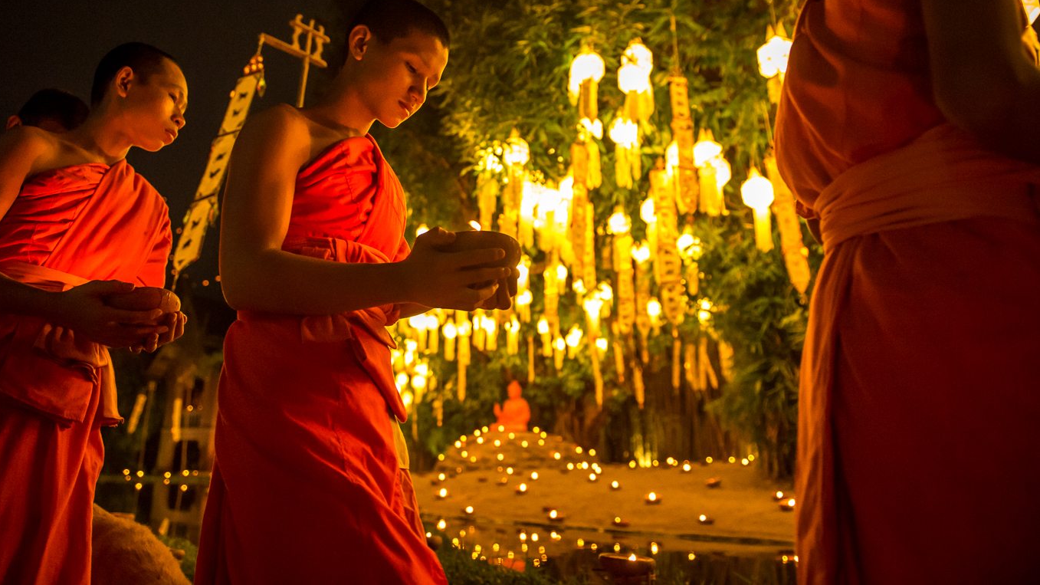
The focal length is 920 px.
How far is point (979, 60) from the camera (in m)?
2.07
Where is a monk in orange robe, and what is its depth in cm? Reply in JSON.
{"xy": [329, 327], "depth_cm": 231.2}
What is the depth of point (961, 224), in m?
2.09
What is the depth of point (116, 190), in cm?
301.6
